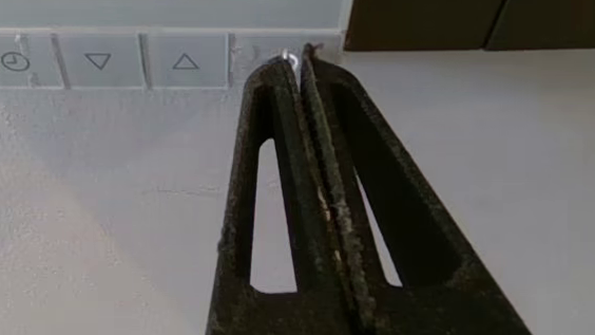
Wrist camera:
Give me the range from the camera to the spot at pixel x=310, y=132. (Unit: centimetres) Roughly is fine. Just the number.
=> 11
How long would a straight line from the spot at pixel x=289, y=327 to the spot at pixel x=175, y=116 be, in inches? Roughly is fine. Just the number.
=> 4
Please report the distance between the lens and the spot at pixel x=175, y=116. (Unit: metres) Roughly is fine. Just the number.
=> 0.17
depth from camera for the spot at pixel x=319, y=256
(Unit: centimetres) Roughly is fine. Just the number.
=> 9
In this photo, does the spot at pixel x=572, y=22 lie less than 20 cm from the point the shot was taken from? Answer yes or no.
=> Yes
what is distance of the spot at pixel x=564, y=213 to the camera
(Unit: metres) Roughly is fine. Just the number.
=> 0.22
